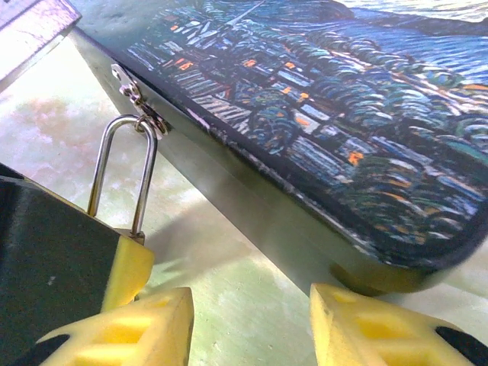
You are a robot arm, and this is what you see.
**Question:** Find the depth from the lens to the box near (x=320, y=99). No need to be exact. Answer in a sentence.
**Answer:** Relative to the camera, the box near (x=320, y=99) sits at a depth of 81 millimetres.

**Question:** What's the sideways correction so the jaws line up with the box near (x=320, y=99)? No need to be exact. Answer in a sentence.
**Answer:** To line the gripper up with the box near (x=320, y=99), it needs to move 19 millimetres right.

